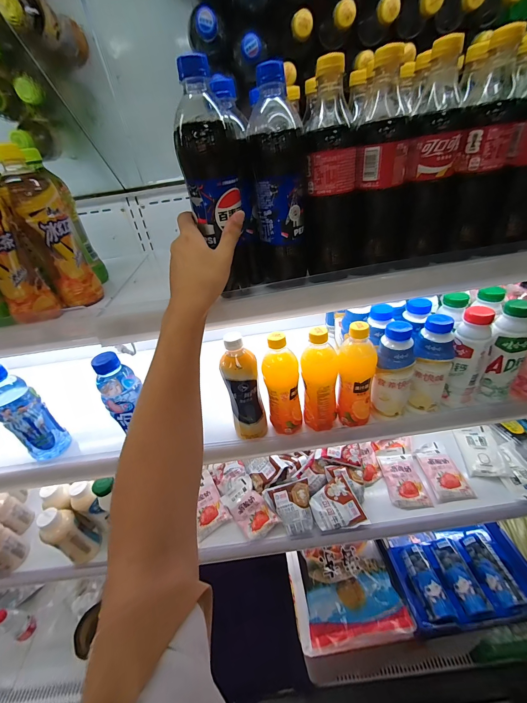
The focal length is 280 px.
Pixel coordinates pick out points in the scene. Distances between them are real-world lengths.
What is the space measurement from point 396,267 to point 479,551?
0.698 metres

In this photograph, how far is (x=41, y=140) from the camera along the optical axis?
0.520 m

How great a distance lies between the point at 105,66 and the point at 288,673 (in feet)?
4.962

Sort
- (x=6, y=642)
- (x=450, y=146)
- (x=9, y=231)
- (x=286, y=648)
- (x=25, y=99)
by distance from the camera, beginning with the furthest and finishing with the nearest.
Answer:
1. (x=6, y=642)
2. (x=286, y=648)
3. (x=25, y=99)
4. (x=9, y=231)
5. (x=450, y=146)

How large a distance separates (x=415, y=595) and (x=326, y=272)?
28.41 inches

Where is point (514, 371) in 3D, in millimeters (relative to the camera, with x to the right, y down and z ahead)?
(434, 35, 489)

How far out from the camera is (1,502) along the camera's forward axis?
0.680 meters

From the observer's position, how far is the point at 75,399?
101.7cm

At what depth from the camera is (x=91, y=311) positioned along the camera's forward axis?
16.29 inches

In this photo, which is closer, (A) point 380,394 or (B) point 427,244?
(B) point 427,244

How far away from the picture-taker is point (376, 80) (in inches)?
12.32

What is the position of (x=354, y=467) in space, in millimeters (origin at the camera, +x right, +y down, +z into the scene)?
(225, 286, 699)

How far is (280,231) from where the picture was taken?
36.4cm

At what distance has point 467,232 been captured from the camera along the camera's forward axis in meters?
0.399

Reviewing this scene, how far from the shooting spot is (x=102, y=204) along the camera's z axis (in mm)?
630

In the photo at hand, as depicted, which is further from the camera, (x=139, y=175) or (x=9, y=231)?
(x=139, y=175)

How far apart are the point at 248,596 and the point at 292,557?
0.711ft

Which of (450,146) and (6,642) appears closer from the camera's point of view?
(450,146)

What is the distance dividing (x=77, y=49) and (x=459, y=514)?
1244mm

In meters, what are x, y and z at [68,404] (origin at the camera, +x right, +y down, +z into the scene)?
(-0.682, 0.186, 0.992)

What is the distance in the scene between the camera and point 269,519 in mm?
662

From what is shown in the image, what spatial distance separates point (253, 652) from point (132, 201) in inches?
46.49

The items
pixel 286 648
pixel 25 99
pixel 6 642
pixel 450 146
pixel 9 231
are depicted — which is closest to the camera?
pixel 450 146
